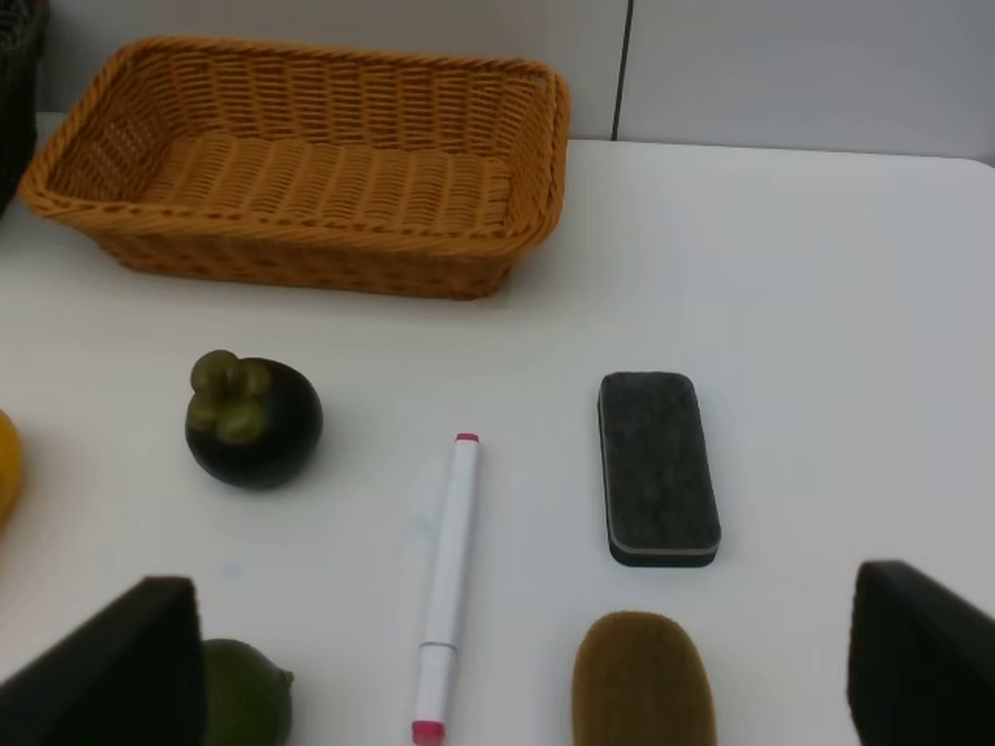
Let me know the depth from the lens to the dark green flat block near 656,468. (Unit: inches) 17.6 in or so.
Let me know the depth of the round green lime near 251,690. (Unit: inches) 13.1 in or so.
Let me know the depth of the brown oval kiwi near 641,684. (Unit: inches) 13.7 in or so.
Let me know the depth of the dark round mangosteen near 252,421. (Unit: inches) 16.4 in or so.
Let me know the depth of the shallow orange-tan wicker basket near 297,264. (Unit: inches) 20.7 in or so.
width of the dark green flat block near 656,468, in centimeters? Just about 5.0 cm.
